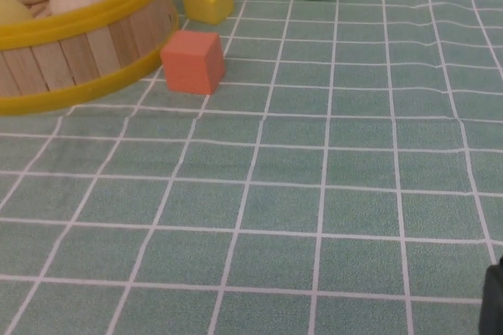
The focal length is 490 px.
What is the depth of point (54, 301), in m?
0.250
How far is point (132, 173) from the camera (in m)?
0.326
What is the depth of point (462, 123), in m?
0.342
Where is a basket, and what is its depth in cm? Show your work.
Location: (52, 61)
Opposite edges: (61, 14), (82, 102)
Size in pixels = sqrt((82 - 61)^2 + (102 - 14)^2) = 90 px
True size ≈ 6.6 cm
Depth = focal length * true size / size in pixels = 490 * 6.6 / 90 = 35.9 cm
